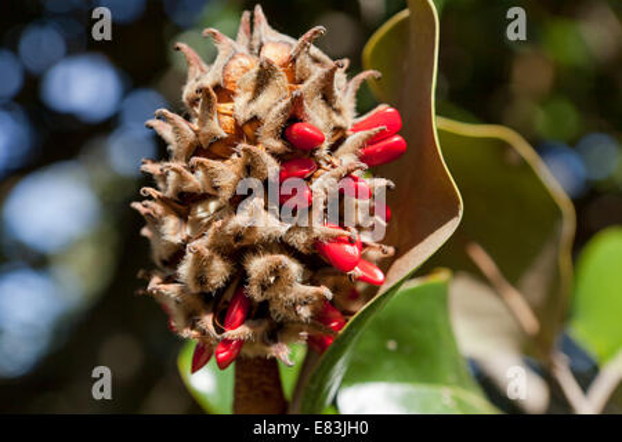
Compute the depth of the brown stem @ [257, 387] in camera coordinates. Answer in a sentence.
The distance from the camera to the brown stem @ [257, 387] comes out to 253 mm.
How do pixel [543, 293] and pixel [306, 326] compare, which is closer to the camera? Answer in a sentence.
The nearer to the camera, of pixel [543, 293] and pixel [306, 326], is pixel [306, 326].
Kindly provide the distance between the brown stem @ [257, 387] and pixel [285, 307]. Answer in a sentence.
A string stretched from the brown stem @ [257, 387] to pixel [285, 307] would measure 27 mm.
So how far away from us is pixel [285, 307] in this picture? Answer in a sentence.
Pixel [285, 307] has a depth from the camera of 237 mm.
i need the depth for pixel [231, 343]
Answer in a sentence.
The distance from the camera to pixel [231, 343] is 235 mm.
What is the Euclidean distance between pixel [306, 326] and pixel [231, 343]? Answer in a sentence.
The straight-line distance between pixel [306, 326] and pixel [231, 343] is 18 mm.
